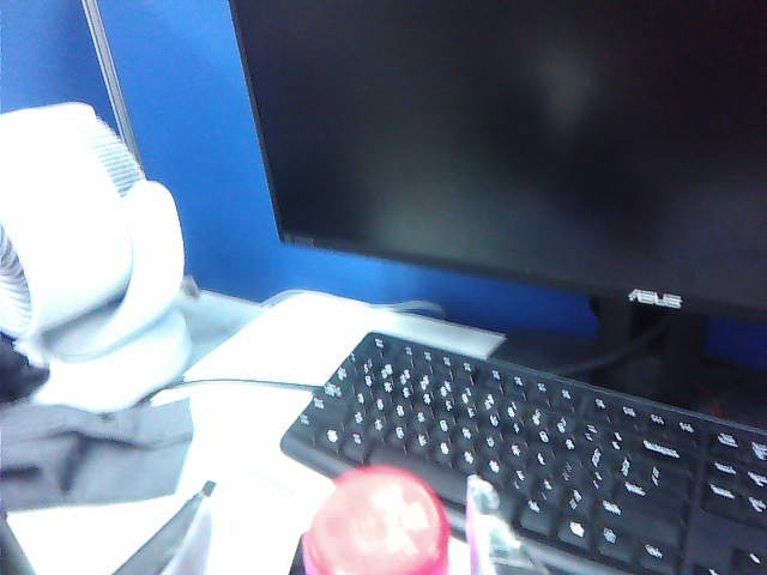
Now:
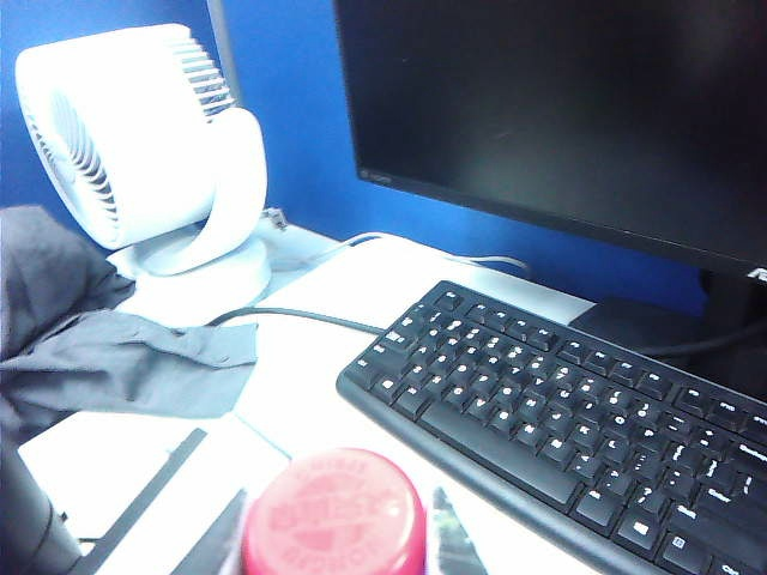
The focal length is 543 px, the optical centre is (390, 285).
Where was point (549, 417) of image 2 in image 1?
[485, 445]
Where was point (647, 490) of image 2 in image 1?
[577, 496]
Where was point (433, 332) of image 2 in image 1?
[368, 381]
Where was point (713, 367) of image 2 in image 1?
[612, 379]
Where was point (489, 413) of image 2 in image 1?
[431, 450]
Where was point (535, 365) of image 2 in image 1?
[465, 400]
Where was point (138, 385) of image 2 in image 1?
[72, 476]
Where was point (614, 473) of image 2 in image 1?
[547, 486]
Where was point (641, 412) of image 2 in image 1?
[561, 428]
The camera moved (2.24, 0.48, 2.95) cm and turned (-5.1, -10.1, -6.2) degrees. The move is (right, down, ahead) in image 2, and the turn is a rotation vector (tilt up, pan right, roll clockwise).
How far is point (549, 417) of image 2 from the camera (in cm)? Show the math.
Same point in image 1: (485, 445)
Lens distortion: small
Corrected for the turn = (485, 445) rotated by (5.1, 10.1, 6.2) degrees = (568, 414)
Parallax in x = 568 - 549 = 19 px
Pixels from centre = 568 - 390 = 178 px
Depth = (focal length * move right - pixels from centre * move ahead) / parallax = (543 * 2.24 - 178 * 2.95) / 19 = (1216.32 - 525.1) / 19 = 691.22 / 19 = 36.4 cm
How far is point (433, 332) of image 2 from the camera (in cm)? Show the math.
Same point in image 1: (368, 381)
Lens distortion: small
Corrected for the turn = (368, 381) rotated by (5.1, 10.1, 6.2) degrees = (456, 335)
Parallax in x = 456 - 433 = 23 px
Pixels from centre = 456 - 390 = 66 px
Depth = (focal length * move right - pixels from centre * move ahead) / parallax = (543 * 2.24 - 66 * 2.95) / 23 = (1216.32 - 194.7) / 23 = 1021.62 / 23 = 44.4 cm
